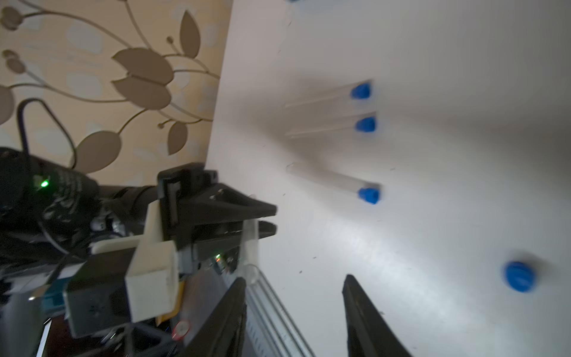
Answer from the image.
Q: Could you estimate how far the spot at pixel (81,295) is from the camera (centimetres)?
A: That's 10.5cm.
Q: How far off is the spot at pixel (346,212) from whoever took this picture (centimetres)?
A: It's 25.0cm away.
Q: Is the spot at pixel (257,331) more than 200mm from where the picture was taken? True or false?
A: True.
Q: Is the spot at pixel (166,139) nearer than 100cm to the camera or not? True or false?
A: True.
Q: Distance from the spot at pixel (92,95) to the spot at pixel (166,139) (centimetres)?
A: About 19.0cm.
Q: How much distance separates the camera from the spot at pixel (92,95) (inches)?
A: 20.1in from the camera.
